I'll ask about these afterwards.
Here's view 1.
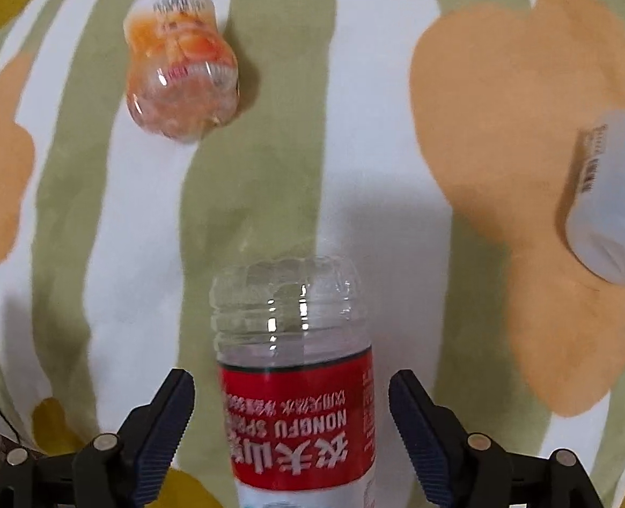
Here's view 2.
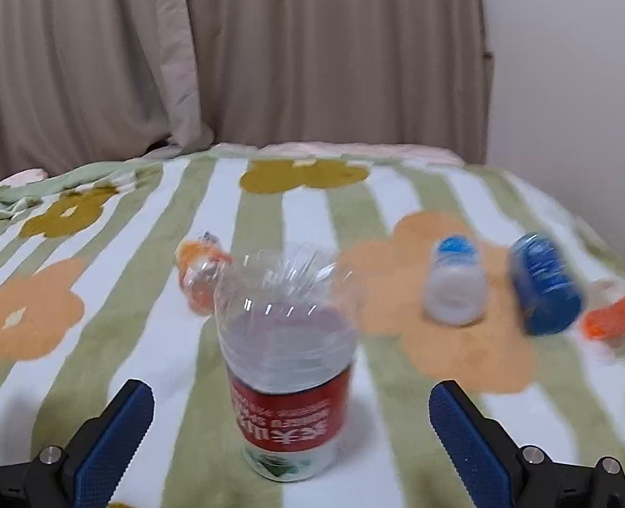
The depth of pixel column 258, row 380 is 0.112 meters.
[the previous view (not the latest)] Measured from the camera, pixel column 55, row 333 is 0.155 meters away.
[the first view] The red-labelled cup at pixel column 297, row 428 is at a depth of 0.086 meters.
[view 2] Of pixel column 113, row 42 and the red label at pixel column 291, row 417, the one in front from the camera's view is the red label at pixel column 291, row 417.
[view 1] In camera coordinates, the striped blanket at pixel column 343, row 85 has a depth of 0.135 meters.
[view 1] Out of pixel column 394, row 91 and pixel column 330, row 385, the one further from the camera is pixel column 394, row 91.
